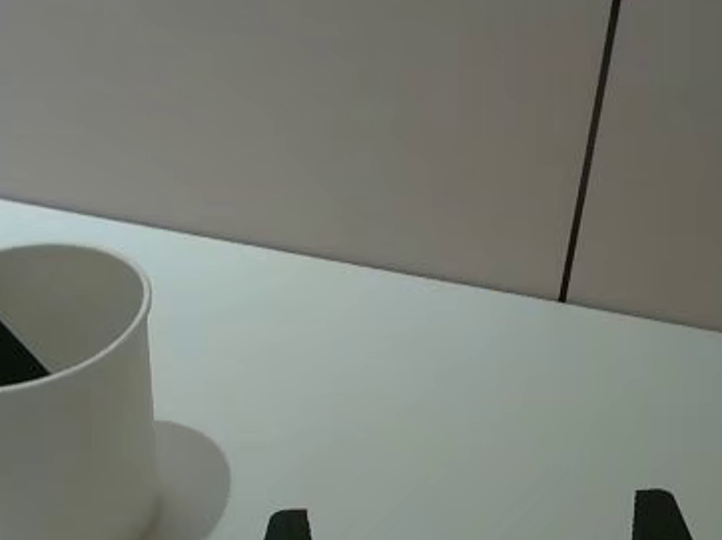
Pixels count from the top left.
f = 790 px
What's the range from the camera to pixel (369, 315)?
roughly 18.6 inches
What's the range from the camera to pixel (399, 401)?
roughly 16.2 inches
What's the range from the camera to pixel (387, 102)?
roughly 17.6 inches
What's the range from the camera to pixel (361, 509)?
roughly 14.0 inches
